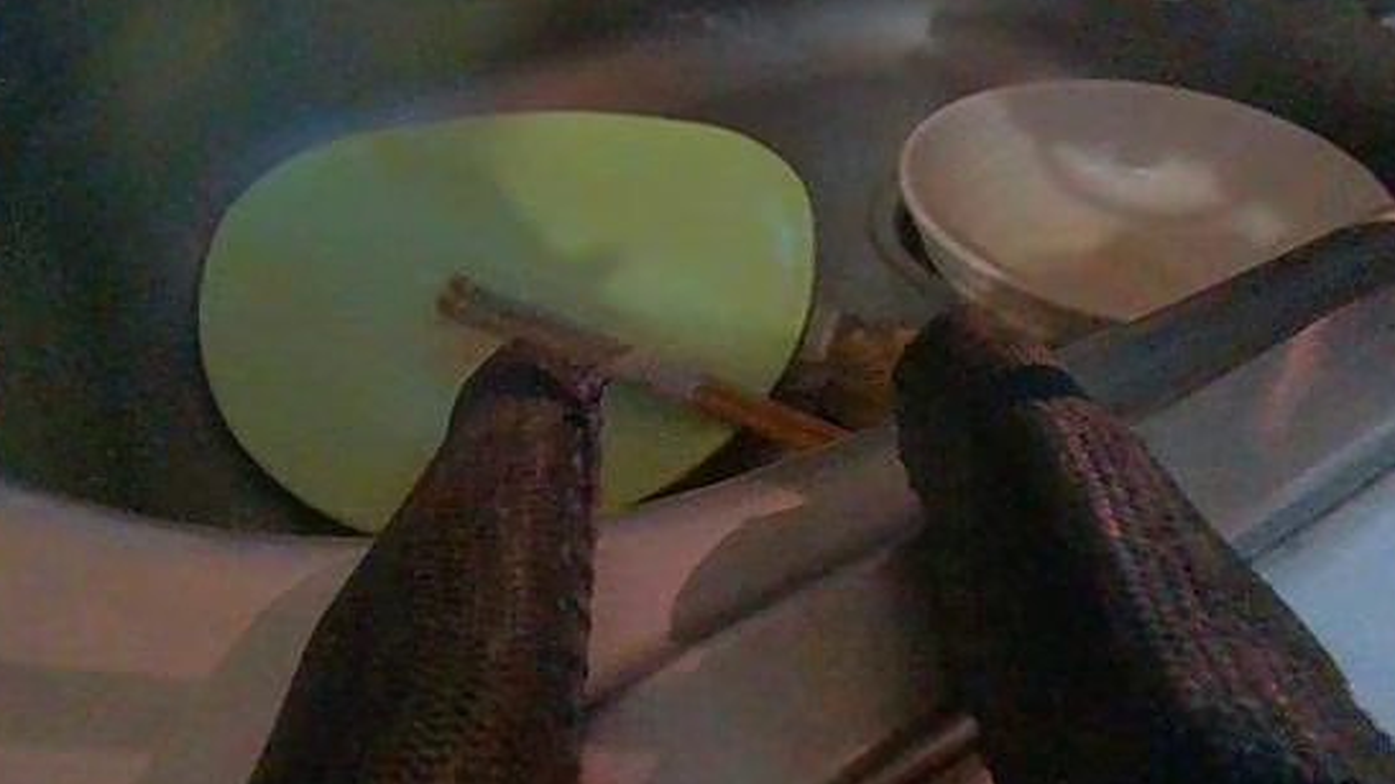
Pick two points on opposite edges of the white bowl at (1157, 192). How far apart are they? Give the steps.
Real span ≈ 16.3 cm
Edges: (912, 219), (1367, 169)
Span in pixels = √((1367 − 912)² + (219 − 169)²) = 458 px
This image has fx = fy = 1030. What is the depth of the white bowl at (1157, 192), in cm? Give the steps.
Depth = focal length × real span / span in pixels = 1030 × 16.3 / 458 = 36.7 cm
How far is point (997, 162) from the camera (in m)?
0.409
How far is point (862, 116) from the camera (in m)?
0.465
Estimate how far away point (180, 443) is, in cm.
31.0
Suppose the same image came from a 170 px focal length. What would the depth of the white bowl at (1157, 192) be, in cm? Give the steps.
Depth = focal length × real span / span in pixels = 170 × 16.3 / 458 = 6.1 cm
